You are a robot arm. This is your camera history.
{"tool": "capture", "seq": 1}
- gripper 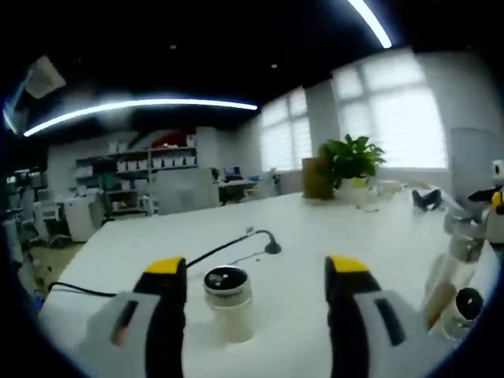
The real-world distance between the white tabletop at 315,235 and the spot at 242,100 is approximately 4.1 m.
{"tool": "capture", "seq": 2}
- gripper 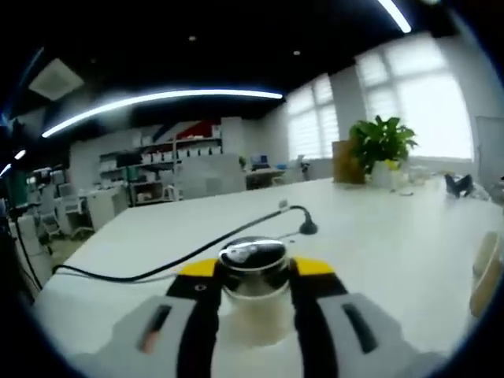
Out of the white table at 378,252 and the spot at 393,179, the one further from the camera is the spot at 393,179.
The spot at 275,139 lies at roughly 4.8 m from the camera.
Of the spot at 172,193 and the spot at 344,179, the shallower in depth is the spot at 344,179.
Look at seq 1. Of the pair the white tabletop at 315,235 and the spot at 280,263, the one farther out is the white tabletop at 315,235.
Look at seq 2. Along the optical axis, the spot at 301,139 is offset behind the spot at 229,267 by 3.6 m.
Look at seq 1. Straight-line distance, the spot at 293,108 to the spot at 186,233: 3.5 m.
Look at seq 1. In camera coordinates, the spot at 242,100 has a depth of 3.8 m.
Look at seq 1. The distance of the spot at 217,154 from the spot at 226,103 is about 2.1 m.
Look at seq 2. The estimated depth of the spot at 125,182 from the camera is 3.0 m.
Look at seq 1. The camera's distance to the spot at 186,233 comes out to 0.5 m.
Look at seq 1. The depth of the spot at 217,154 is 5.1 m.
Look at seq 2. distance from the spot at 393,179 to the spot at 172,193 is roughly 2.5 m
